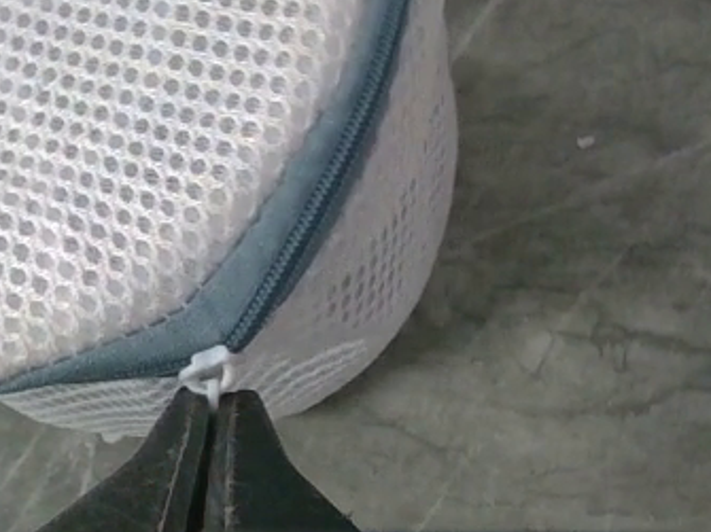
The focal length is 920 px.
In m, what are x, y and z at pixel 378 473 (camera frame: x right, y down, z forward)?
(0.006, 0.058, 0.255)

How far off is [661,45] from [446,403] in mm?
110

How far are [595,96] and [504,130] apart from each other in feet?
0.083

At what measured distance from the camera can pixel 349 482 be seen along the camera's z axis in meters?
0.258

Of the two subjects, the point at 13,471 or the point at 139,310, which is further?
the point at 13,471

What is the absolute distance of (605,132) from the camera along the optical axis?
0.252m

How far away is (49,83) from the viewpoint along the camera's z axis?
5.64 inches

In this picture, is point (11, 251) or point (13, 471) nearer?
point (11, 251)

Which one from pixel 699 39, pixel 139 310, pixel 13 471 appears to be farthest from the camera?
pixel 13 471

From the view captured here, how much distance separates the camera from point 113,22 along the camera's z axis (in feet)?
0.468

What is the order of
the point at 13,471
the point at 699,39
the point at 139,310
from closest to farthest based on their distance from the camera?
the point at 139,310, the point at 699,39, the point at 13,471

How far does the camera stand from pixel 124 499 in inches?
3.65

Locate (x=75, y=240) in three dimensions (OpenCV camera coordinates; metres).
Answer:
(-0.042, -0.004, 0.136)

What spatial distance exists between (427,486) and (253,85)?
144 millimetres

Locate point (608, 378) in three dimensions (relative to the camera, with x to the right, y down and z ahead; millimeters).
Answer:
(62, 28, 236)

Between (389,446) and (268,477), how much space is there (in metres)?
0.159

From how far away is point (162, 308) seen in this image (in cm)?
13.5

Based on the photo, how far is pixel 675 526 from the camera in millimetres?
221

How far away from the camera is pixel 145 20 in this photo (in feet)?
0.464

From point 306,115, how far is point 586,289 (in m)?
0.129

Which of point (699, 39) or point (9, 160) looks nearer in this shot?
point (9, 160)

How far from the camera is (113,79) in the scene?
14.0cm

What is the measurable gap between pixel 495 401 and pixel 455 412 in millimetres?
11
